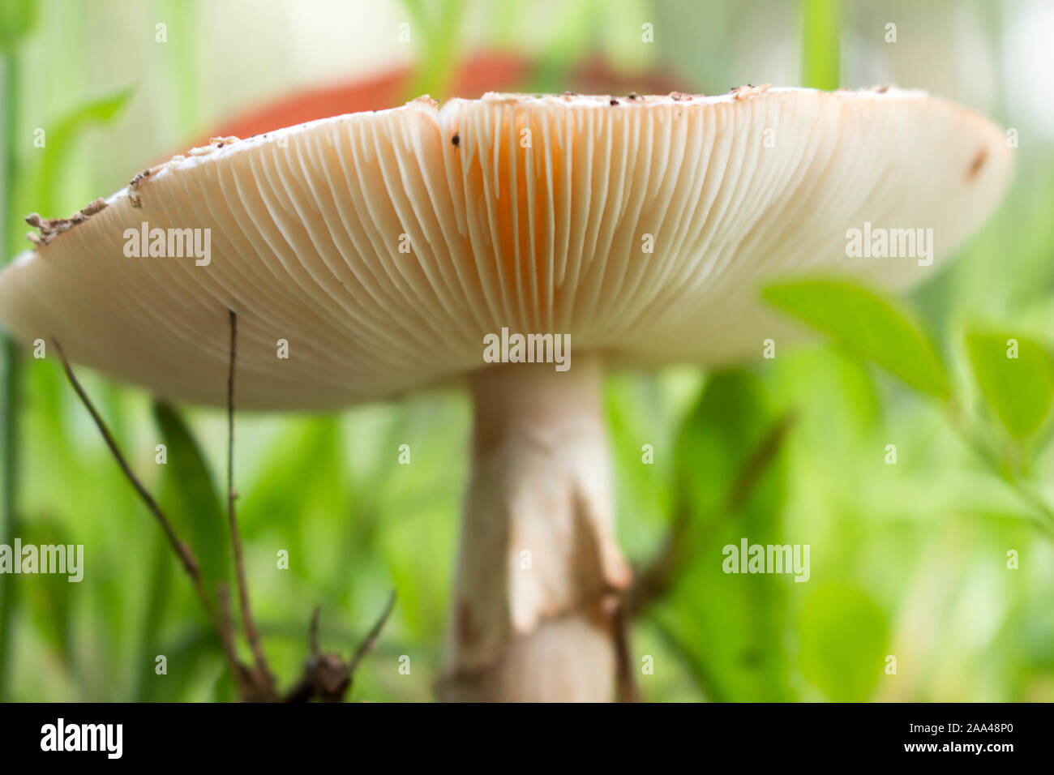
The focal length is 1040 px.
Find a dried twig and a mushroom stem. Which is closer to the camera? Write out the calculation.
Dried twig: at (233, 519), depth ≈ 11.9 cm
Mushroom stem: at (537, 543), depth ≈ 14.0 cm
Comparison: 11.9 < 14.0
Closer: dried twig
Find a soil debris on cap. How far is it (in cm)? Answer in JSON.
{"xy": [60, 223], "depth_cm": 10.6}
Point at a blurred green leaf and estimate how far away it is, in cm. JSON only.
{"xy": [703, 589], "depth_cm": 15.2}
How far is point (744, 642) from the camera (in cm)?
14.7
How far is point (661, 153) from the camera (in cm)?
10.2
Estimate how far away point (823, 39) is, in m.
0.148
